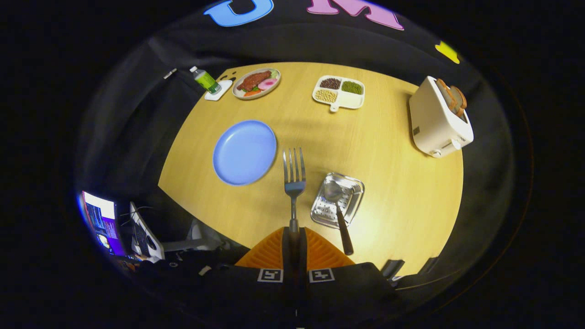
Prompt: Compute the norm of the vector from the white coaster at pixel (218, 91) to pixel (286, 216). In cm, please.
Response: Approximately 65.6 centimetres.

Prompt: Compute the norm of the vector from pixel (176, 224) to pixel (266, 216). In cm, please.
Response: Approximately 150.2 centimetres.

Prompt: Compute the norm of the vector from pixel (337, 244) to pixel (287, 275). In cm, please.
Response: Approximately 28.3 centimetres.

Prompt: Compute the norm of the vector from pixel (375, 248) to pixel (358, 170). In cm, please.
Response: Approximately 22.3 centimetres.

Prompt: Which of pixel (337, 244) and the white coaster at pixel (218, 91) is the camera farther from?
Response: The white coaster at pixel (218, 91).

Prompt: Which of pixel (358, 170) and pixel (287, 275) is the camera farther from?
Response: Pixel (358, 170).

Prompt: Camera distance of pixel (375, 248) (cm)?
Response: Approximately 27.0 centimetres.

